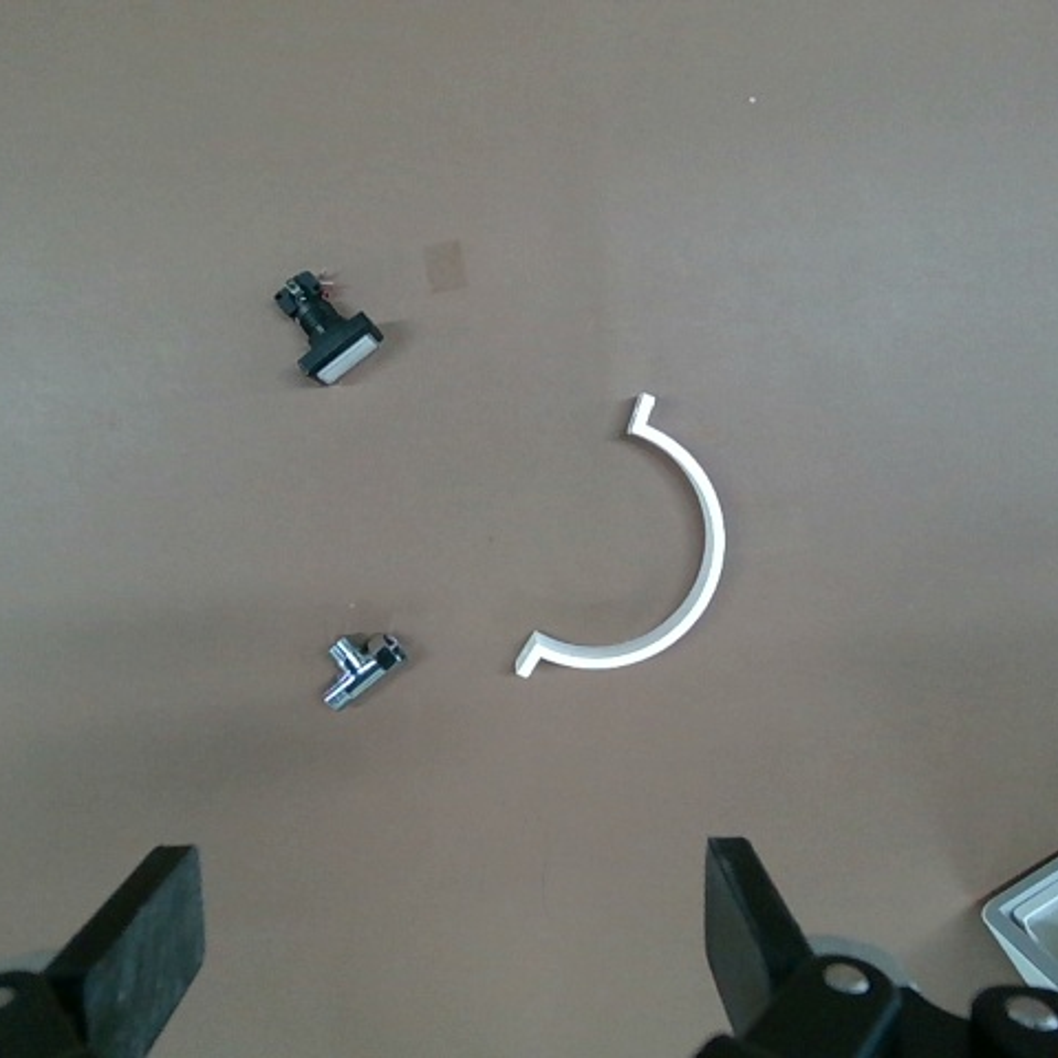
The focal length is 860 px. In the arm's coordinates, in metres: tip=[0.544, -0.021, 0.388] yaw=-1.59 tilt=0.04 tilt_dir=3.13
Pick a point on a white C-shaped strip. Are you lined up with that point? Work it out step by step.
White C-shaped strip: pixel (715, 538)
Where the gripper would land: (496, 557)
Gap right in the image ≈ 0.139 m
Gap up in the image ≈ 0.012 m
Image right, in the arm's axes = (cos(yaw), sin(yaw)) = (cos(-1.59), sin(-1.59)) = (-0.019, -1.000)
Image up, in the arm's axes = (-sin(yaw), cos(yaw)) = (1.000, -0.019)
Move = gap right × image right + gap up × image up = 0.139 × (-0.019, -1.000) + 0.012 × (1.000, -0.019) = (0.009, -0.139) m
Goal = tip + move = (0.544, -0.021) + (0.009, -0.139) = (0.553, -0.160) m
Length of the move = √(0.009² + (-0.139)²) = 0.139 m
Lined up (within 0.02 m)? 0.139 ≥ 0.02, so no
